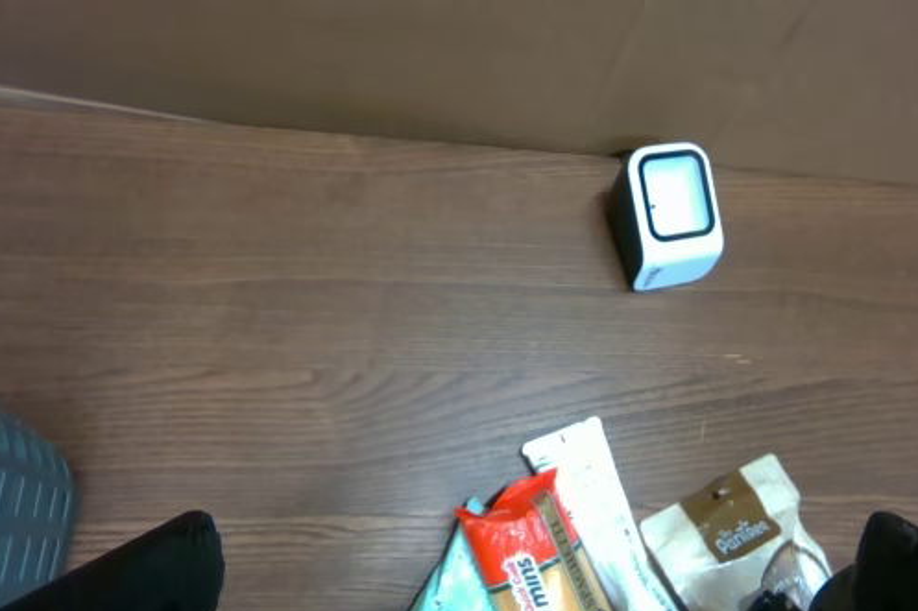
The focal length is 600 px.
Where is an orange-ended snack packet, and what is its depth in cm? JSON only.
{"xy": [549, 599], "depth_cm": 45.2}
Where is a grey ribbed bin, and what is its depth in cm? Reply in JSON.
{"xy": [6, 508], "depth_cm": 35.6}
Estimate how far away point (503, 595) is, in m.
0.452
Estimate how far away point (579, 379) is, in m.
0.573
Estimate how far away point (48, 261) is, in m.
0.514
